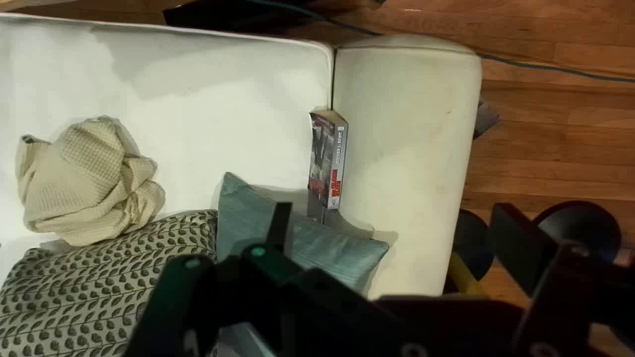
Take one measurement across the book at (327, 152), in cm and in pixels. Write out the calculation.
Actual span ≈ 19.1 cm
Endpoints: (326, 208), (329, 110)
Span in pixels = √((329 − 326)² + (208 − 110)²) = 98 px
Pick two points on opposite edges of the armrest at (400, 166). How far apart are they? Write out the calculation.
Actual span ≈ 20.5 cm
Endpoints: (345, 166), (466, 166)
Span in pixels = 466 − 345 = 121 px
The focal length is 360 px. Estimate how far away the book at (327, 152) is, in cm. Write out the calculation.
Depth = focal length × actual span / span in pixels = 360 × 19.1 / 98 = 70.2 cm
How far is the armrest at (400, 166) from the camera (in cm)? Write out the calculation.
Depth = focal length × actual span / span in pixels = 360 × 20.5 / 121 = 61.0 cm
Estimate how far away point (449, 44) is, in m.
0.578
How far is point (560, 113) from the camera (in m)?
1.208
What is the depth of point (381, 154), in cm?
60.1
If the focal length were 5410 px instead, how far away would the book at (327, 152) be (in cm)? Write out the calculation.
Depth = focal length × actual span / span in pixels = 5410 × 19.1 / 98 = 1054.4 cm
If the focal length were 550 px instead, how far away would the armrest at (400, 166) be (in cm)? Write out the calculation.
Depth = focal length × actual span / span in pixels = 550 × 20.5 / 121 = 93.2 cm
